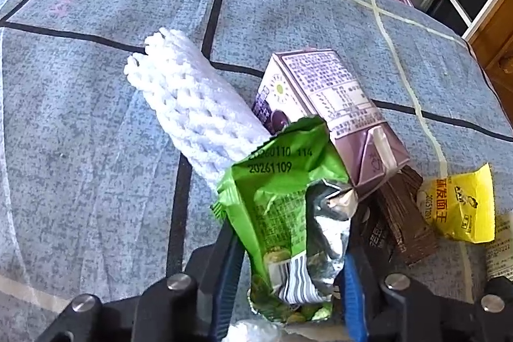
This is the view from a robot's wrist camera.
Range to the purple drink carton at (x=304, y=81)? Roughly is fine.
The camera's distance to the purple drink carton at (x=304, y=81) comes out to 5 inches.
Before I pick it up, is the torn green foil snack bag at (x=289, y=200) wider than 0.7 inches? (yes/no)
yes
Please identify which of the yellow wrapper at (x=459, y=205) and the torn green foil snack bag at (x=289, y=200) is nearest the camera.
Measured from the camera, the closer of the yellow wrapper at (x=459, y=205) and the torn green foil snack bag at (x=289, y=200) is the torn green foil snack bag.
